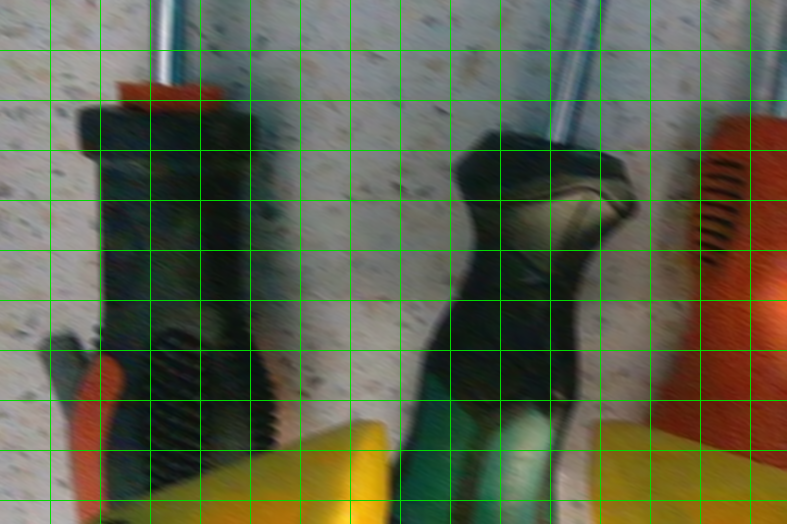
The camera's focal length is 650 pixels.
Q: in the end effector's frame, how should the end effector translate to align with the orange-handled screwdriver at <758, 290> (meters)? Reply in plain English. It needs 0.039 m to the right and 0.021 m up.
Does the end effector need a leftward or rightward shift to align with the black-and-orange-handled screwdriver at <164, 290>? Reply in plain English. Left, that's it.
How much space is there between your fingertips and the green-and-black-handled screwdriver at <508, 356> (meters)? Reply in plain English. That's about 0.014 m.
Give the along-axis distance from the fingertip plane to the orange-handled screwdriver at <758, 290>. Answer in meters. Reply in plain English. Approx. 0.010 m.
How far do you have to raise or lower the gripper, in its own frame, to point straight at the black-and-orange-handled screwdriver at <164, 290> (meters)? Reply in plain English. Go 0.021 m up.
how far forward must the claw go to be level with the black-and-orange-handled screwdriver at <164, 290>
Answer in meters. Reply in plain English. The black-and-orange-handled screwdriver at <164, 290>: 0.011 m.
